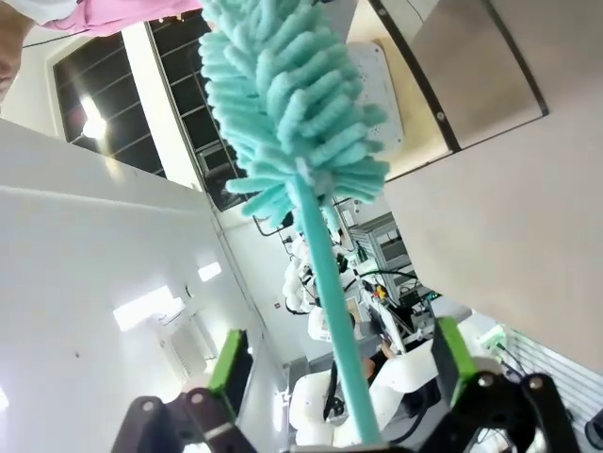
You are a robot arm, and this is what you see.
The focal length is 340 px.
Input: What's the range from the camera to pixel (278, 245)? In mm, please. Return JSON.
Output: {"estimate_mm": 5171}
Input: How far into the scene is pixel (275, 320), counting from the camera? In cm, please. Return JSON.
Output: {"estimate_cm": 526.4}
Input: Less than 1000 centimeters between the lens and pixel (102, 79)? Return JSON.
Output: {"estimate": true}
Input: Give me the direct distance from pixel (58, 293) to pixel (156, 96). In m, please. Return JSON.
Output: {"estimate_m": 3.633}
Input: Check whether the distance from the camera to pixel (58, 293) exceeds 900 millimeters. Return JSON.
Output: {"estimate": true}
